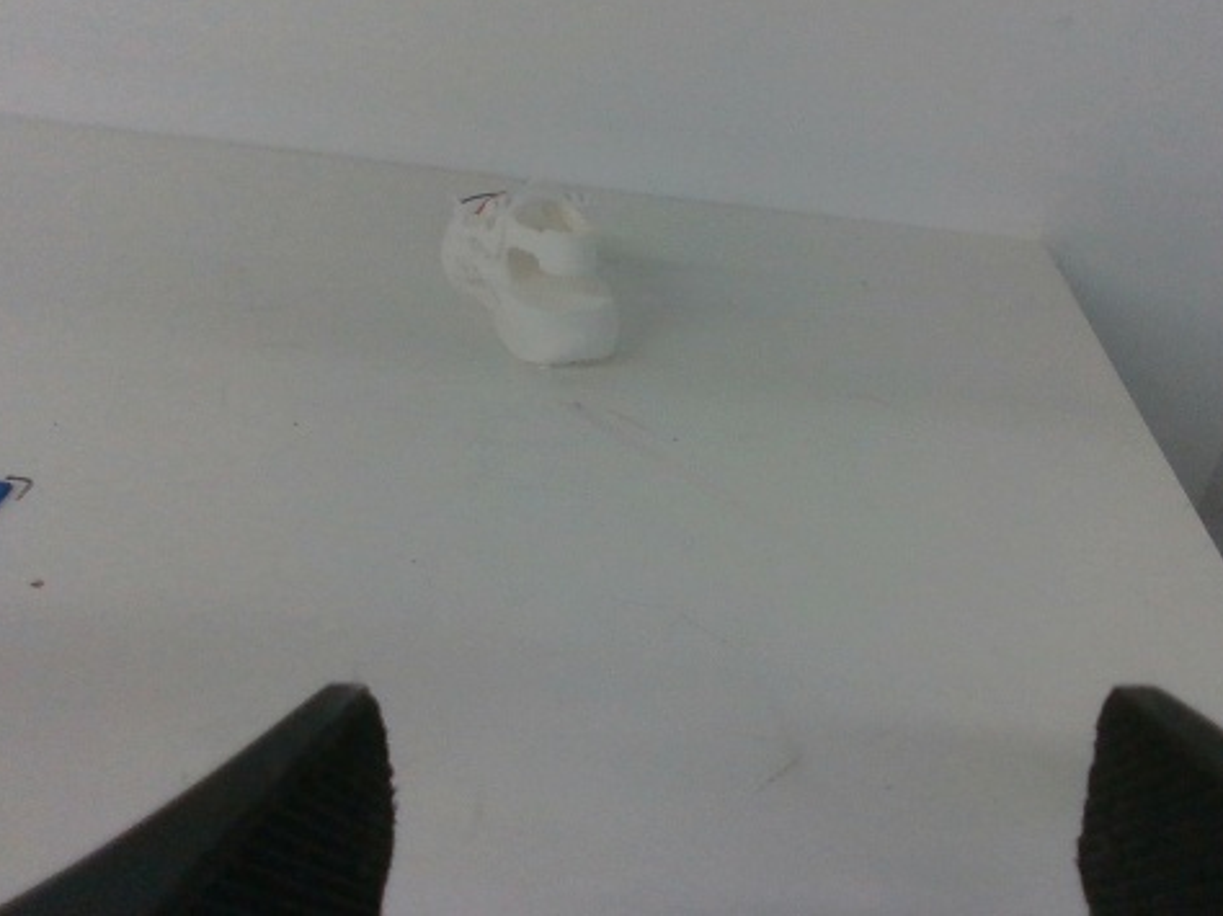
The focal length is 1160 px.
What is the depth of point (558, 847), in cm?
27.7
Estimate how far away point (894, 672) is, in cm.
34.2
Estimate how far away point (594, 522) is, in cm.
38.8
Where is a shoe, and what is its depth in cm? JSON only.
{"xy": [519, 241], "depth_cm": 46.5}
